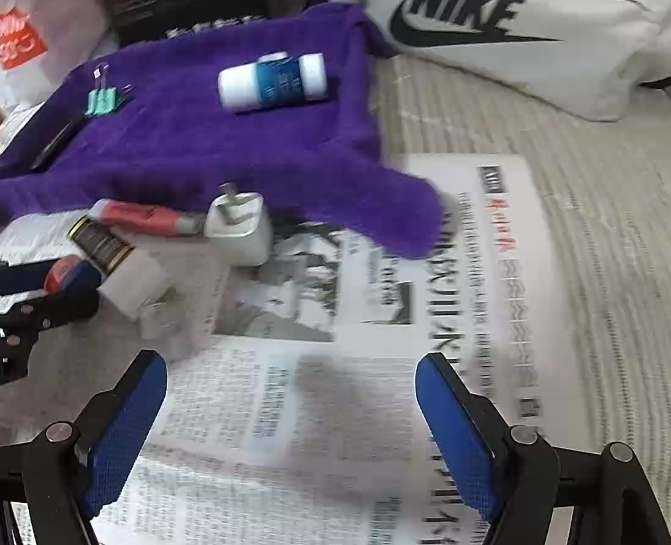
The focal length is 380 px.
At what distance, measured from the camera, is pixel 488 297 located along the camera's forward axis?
0.173m

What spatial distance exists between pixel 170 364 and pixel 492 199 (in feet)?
0.634

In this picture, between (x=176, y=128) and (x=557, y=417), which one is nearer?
(x=557, y=417)

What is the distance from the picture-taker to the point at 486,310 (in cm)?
17.0

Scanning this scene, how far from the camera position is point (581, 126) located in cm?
24.2

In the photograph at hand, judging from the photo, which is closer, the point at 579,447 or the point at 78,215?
the point at 579,447

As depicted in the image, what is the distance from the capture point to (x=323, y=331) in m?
0.174

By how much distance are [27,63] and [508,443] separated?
556mm

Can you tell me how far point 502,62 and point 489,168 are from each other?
0.384 feet

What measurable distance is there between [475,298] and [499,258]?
0.027 metres

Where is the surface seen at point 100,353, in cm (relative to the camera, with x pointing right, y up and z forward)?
(-12.6, -4.6, 17.2)

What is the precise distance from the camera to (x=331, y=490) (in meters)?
0.131

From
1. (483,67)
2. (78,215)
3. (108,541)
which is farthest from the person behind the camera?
(483,67)

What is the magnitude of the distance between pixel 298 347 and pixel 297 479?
0.060 m

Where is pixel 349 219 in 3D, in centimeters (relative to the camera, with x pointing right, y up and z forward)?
(0.8, 2.7, 19.5)

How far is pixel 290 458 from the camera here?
0.139 m

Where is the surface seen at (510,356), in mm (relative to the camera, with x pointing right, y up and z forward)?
(81, -38, 157)

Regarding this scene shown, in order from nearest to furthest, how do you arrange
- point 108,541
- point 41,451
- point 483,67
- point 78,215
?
1. point 41,451
2. point 108,541
3. point 78,215
4. point 483,67

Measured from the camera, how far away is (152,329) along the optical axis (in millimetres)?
177

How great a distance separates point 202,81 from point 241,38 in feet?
0.189

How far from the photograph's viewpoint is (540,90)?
24.9 centimetres

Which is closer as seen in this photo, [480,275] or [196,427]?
[196,427]

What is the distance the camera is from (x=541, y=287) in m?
0.171
